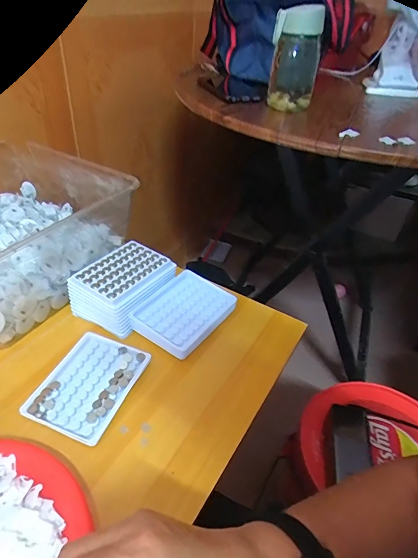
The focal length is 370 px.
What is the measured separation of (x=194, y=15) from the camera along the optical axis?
34.91 inches

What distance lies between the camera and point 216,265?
4.498ft

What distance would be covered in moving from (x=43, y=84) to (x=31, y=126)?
0.078 m

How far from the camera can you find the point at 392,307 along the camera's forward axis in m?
1.367

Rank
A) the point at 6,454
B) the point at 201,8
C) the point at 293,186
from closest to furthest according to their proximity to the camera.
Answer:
the point at 6,454 → the point at 293,186 → the point at 201,8

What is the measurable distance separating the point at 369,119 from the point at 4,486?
2.258 ft

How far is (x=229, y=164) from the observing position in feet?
4.024

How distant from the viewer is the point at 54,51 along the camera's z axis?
0.657m

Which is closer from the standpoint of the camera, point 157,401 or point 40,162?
point 157,401

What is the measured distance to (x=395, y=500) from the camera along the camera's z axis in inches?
11.51

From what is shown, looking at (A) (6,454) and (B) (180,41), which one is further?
(B) (180,41)

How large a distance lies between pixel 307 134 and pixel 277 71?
10.7 cm

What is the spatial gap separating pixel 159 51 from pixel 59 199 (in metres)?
0.446

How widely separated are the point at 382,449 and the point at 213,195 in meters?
1.016

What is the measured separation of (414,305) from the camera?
1402 millimetres

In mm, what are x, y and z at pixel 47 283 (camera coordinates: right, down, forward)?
(-218, 7, 489)

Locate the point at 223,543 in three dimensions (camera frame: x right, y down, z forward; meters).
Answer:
(0.009, 0.167, 0.228)

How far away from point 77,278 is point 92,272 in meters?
0.022

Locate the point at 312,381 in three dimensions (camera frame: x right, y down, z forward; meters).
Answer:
(0.295, 0.294, 1.050)

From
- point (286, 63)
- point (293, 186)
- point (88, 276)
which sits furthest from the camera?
point (293, 186)

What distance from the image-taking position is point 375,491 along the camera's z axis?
30.1 centimetres

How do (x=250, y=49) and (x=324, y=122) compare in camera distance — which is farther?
(x=250, y=49)

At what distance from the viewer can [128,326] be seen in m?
0.494
